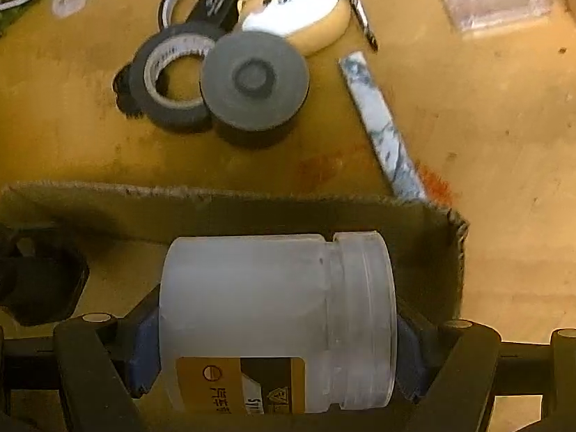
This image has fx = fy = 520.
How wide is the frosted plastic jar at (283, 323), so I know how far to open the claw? 5.4 centimeters
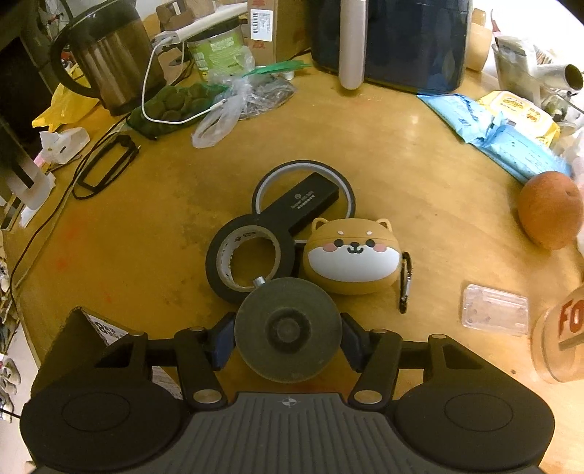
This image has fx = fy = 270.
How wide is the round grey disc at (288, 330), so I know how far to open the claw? 5.3 centimeters
